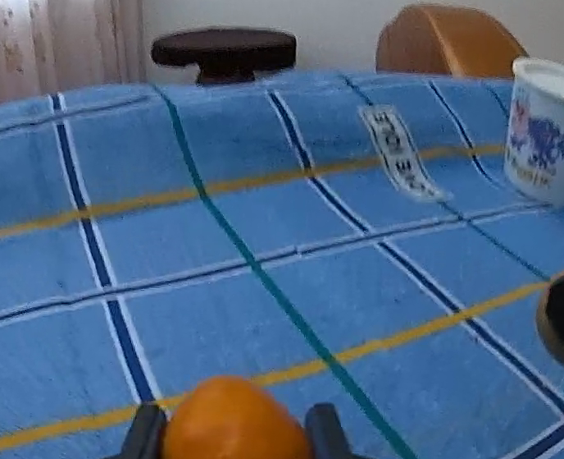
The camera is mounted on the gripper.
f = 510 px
Seen from the camera, the spot at pixel (207, 71) lies at a depth of 1942 mm.
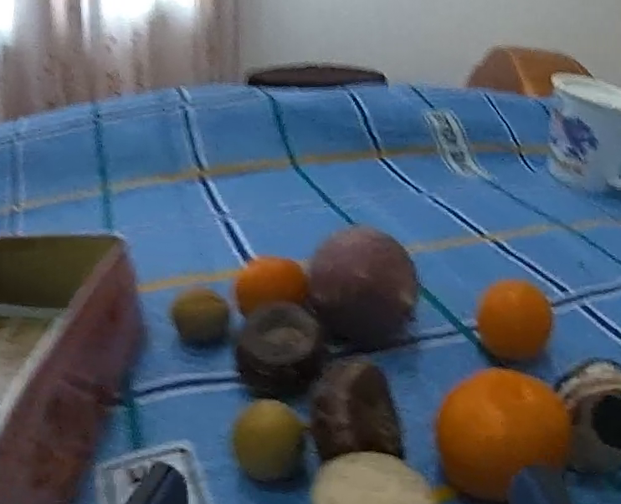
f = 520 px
Seen from the camera, the spot at pixel (383, 38) lies at a depth of 2380 mm.
